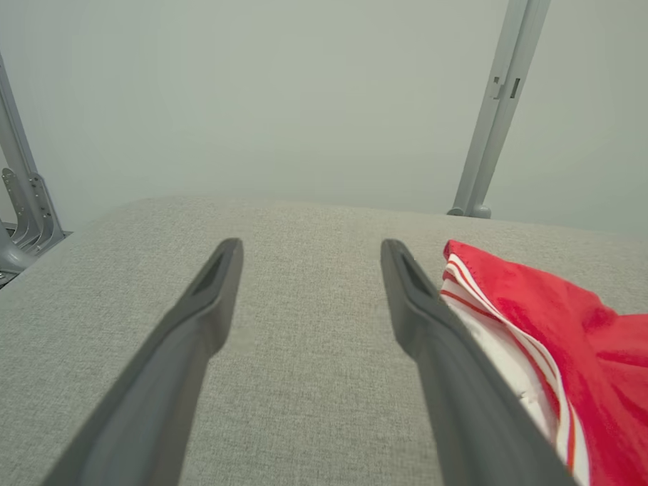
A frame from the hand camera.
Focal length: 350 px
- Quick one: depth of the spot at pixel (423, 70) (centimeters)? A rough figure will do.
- The spot at pixel (423, 70) sits about 63 cm away.
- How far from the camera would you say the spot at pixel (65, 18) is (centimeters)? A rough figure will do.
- The camera is 60 cm from the spot at pixel (65, 18).
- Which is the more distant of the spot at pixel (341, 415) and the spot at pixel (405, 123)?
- My answer is the spot at pixel (405, 123).
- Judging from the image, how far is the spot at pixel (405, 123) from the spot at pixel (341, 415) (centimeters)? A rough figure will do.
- Somewhere around 60 cm.
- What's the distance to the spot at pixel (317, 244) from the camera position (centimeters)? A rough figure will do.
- I'd say 36 cm.
